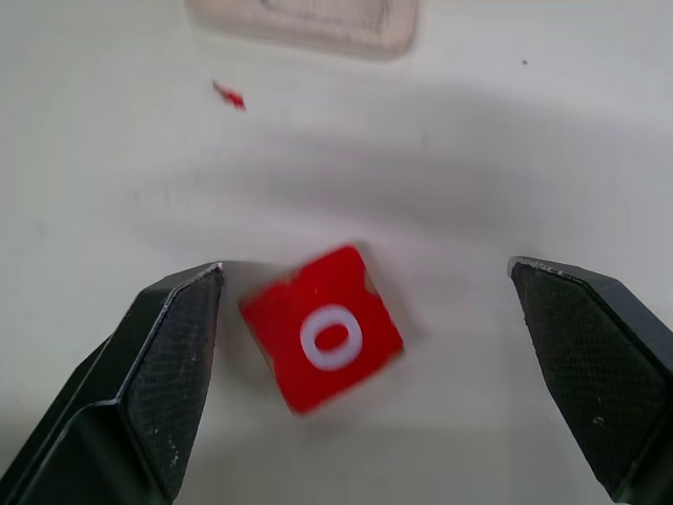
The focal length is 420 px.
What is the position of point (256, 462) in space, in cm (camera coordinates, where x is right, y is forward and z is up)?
(-1.7, 9.2, -4.7)

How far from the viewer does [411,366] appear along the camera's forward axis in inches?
3.98

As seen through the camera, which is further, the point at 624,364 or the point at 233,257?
the point at 233,257

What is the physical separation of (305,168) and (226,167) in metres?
0.020

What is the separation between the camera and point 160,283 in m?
0.080

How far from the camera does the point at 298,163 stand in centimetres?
10.8

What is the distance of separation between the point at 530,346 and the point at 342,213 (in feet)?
0.191

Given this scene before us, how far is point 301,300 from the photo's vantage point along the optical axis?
3.85 inches

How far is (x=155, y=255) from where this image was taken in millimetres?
100

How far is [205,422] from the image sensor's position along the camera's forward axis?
9.3 cm

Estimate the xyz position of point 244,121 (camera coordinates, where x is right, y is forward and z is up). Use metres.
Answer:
(-0.022, 0.108, 0.034)

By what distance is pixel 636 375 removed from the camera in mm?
62

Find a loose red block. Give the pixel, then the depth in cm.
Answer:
(322, 341), 9.6 cm

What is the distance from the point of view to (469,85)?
0.117m

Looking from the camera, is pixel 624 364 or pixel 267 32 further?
pixel 267 32

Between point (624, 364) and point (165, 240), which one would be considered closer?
point (624, 364)

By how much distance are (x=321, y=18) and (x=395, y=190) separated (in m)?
0.051

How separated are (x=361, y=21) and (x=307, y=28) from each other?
1.5cm
